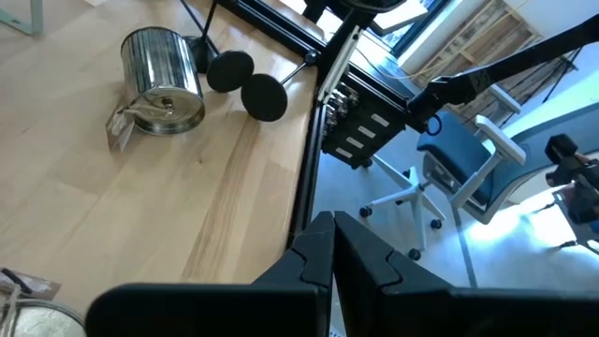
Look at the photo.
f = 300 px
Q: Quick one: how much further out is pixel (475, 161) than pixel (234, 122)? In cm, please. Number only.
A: 111.3
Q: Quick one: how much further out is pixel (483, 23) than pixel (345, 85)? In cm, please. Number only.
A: 214.3
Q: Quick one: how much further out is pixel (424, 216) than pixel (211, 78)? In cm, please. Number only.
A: 156.8
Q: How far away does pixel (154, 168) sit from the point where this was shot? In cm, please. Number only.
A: 31.9
